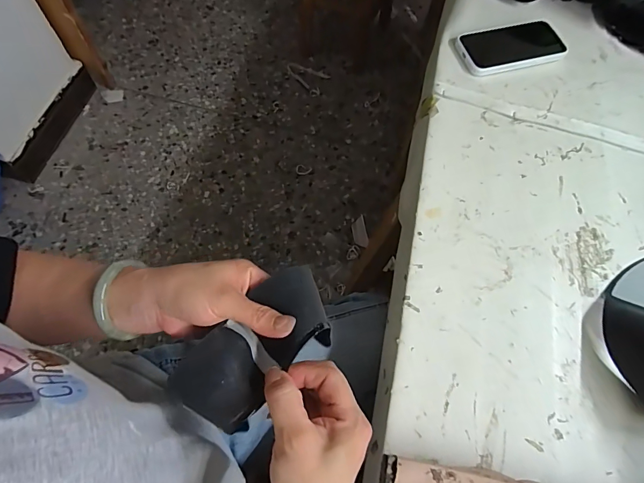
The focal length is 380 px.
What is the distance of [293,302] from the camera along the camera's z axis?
0.303m

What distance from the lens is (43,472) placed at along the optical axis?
196 mm

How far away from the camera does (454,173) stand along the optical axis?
0.512m

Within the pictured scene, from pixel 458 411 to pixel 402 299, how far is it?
12.7 cm

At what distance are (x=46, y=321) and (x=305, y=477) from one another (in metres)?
0.246

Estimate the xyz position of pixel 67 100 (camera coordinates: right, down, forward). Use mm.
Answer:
(-897, -497, 1353)

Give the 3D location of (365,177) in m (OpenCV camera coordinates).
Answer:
(0.154, -0.226, 1.352)

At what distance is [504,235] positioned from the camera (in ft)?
1.576

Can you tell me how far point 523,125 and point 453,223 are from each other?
0.684 feet

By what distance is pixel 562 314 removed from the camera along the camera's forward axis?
441 mm

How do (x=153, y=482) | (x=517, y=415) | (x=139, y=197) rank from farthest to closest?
(x=139, y=197) → (x=517, y=415) → (x=153, y=482)

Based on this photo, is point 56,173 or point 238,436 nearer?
point 238,436

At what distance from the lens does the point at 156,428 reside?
0.900ft

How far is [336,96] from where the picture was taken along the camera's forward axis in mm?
1486

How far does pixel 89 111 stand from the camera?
1.382 metres

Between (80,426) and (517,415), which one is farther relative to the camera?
(517,415)

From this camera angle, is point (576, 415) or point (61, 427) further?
point (576, 415)

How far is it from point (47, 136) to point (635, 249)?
159.0 cm

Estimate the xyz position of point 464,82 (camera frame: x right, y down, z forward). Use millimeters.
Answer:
(215, -240, 580)

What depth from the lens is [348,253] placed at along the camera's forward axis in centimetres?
120.7

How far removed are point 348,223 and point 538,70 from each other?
73.5cm

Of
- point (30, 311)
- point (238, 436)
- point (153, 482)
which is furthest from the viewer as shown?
point (238, 436)

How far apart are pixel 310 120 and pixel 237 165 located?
13.05 inches
